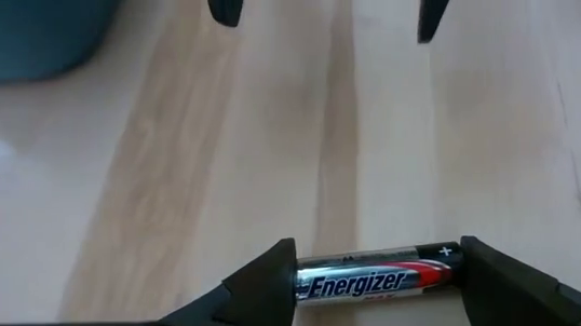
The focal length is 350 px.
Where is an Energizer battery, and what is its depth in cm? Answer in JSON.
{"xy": [415, 270], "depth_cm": 9.5}
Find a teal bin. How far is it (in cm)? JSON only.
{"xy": [50, 31], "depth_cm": 15.1}
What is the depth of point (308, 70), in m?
0.14
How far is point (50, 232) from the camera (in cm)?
13.2
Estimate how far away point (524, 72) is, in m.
0.13
